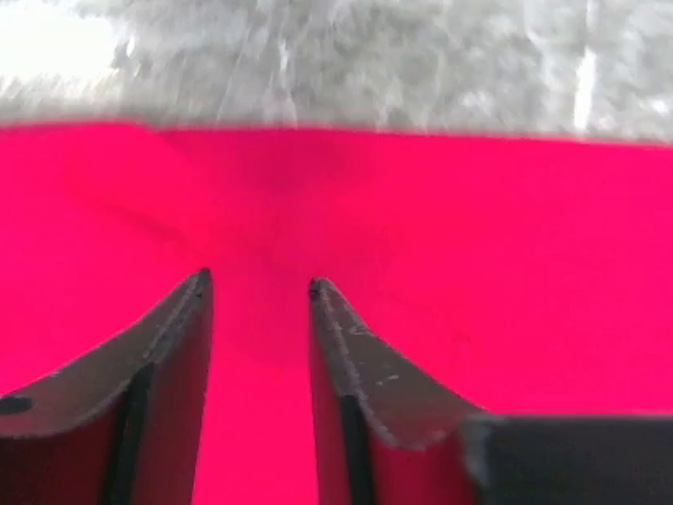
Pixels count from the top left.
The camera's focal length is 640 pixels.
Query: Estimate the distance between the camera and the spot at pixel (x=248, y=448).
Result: about 27.6 cm
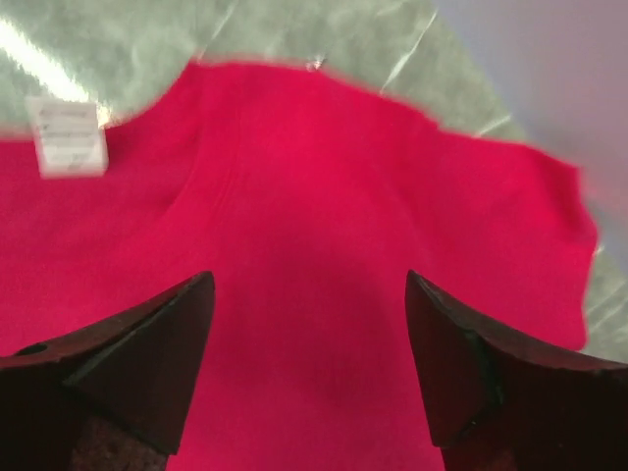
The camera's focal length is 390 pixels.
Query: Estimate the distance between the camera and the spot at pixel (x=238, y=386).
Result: about 22.5 cm
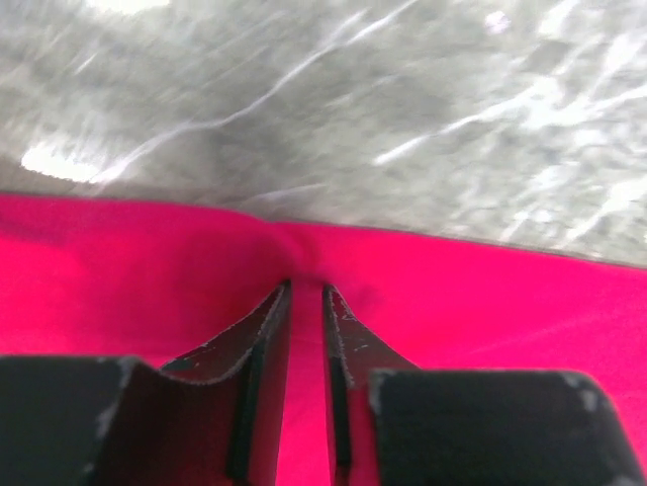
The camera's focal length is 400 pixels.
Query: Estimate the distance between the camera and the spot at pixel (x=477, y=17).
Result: about 14.0 cm
